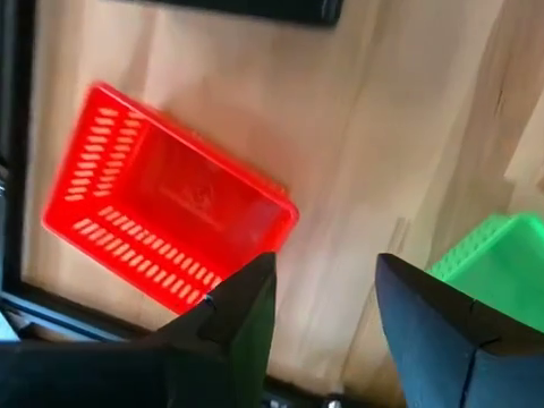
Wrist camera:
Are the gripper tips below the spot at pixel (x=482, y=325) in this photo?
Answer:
No.
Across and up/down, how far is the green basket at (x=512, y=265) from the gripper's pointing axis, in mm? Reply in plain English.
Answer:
Go 143 mm right and 74 mm down.
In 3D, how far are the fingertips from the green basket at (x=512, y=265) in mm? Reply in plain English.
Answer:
The gap is 212 mm.
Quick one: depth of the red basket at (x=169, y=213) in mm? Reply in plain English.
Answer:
301 mm.
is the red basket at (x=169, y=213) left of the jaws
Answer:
yes
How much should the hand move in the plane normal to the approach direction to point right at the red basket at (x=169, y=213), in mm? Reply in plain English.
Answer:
Move 118 mm left and 52 mm down.
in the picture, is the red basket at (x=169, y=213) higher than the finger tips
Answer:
Yes.
